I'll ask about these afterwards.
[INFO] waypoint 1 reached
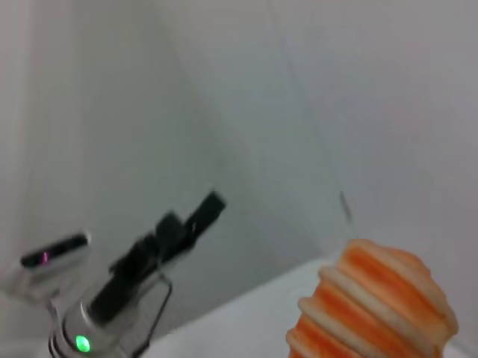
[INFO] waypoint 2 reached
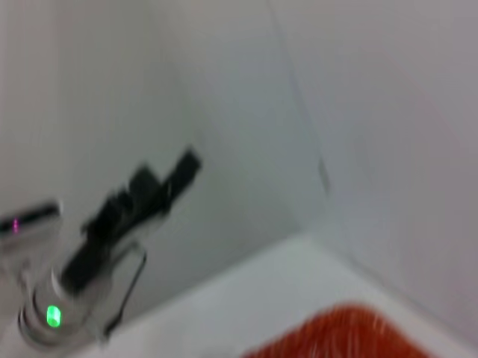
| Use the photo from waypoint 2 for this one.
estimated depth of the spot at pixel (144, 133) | 0.839 metres |
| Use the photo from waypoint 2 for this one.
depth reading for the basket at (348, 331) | 0.511 metres |
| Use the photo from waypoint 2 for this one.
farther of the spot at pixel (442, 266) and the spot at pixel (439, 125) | The spot at pixel (442, 266) |
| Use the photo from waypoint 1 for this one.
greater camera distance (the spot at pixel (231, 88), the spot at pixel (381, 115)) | The spot at pixel (231, 88) |
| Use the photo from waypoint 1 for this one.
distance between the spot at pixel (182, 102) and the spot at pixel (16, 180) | 0.323 metres |
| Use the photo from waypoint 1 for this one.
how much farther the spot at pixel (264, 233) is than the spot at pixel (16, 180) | 0.205 metres |
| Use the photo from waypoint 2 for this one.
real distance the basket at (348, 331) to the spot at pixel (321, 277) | 0.187 metres |
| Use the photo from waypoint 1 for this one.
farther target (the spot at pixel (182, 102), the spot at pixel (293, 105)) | The spot at pixel (182, 102) |
